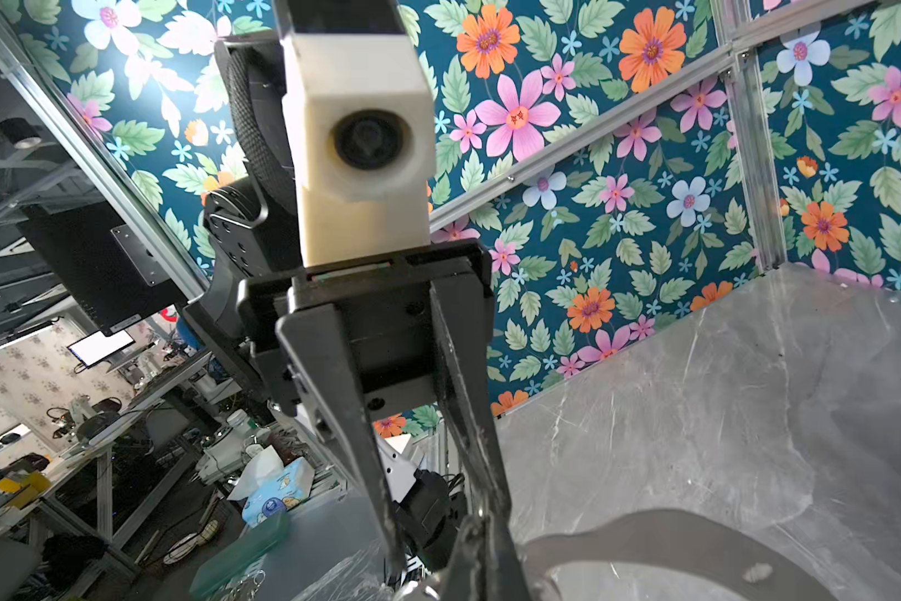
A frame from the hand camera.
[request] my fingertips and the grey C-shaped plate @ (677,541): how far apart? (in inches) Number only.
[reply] 17.6
